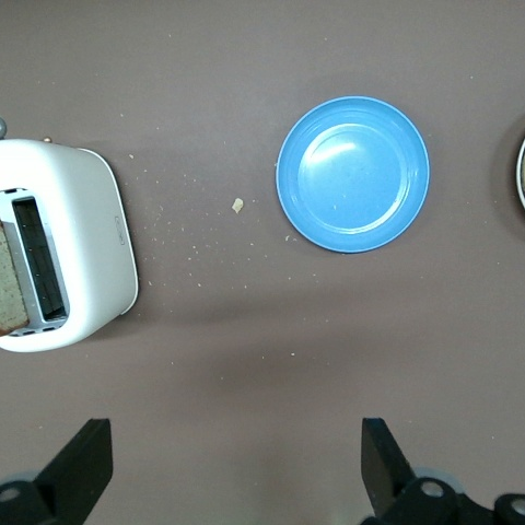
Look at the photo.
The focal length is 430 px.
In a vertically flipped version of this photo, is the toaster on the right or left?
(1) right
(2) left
(2) left
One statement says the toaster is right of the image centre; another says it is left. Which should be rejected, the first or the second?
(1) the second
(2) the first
(2) the first
